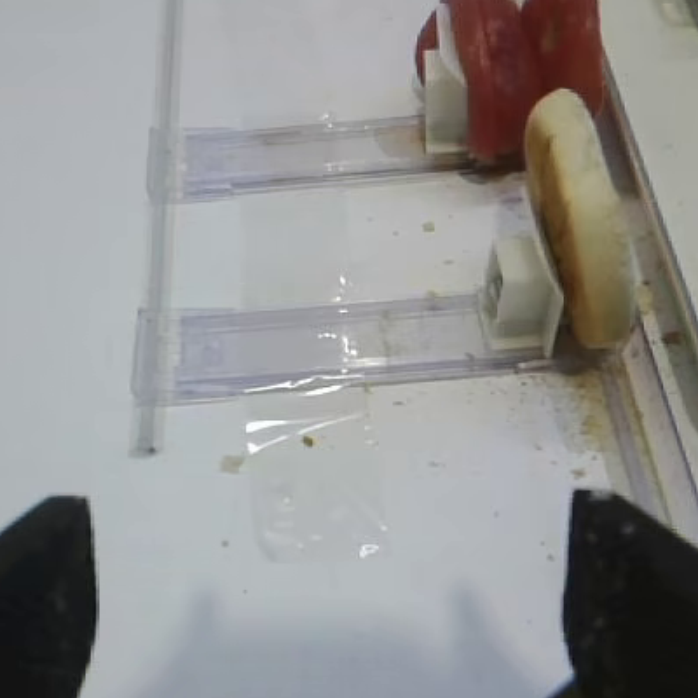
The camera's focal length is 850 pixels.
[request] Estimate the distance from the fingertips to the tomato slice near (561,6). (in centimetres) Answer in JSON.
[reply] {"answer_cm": 28.6}
